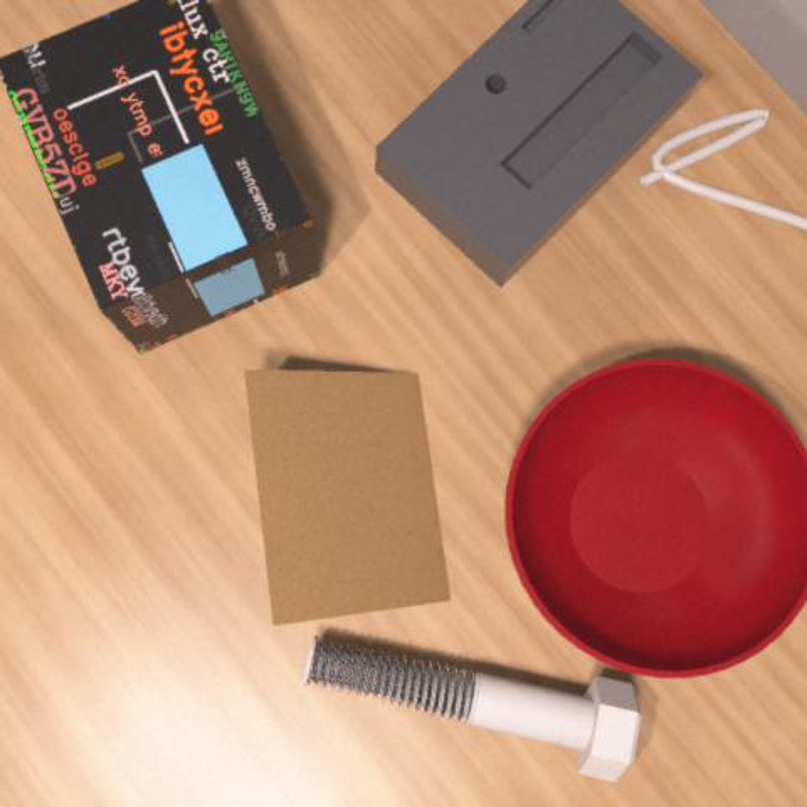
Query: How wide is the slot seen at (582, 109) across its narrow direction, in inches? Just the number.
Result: 0.6
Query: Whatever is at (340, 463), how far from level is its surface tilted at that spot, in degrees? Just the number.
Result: 36
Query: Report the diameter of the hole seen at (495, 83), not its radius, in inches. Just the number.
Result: 0.3
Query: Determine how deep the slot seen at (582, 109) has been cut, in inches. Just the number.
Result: 0.4
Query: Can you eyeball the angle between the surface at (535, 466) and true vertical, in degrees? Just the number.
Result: 39
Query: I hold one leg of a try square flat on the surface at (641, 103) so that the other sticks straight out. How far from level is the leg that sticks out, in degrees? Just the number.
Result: 90
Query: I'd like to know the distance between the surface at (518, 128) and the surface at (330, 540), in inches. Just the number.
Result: 7.1
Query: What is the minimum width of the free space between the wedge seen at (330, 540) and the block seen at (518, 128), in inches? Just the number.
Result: 2.0
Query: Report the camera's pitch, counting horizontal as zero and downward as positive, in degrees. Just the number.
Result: 79
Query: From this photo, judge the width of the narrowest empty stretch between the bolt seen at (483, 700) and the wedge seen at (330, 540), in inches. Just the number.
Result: 0.2
